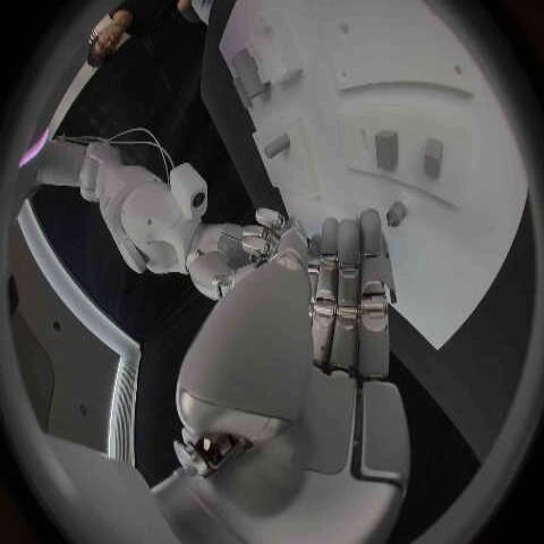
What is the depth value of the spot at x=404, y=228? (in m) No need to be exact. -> Roughly 0.12 metres from the viewpoint.
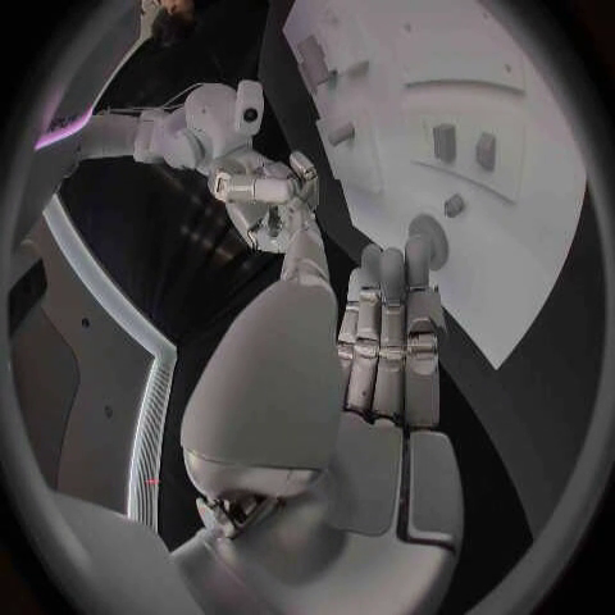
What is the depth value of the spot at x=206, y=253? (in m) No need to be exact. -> Roughly 1.30 metres from the viewpoint.
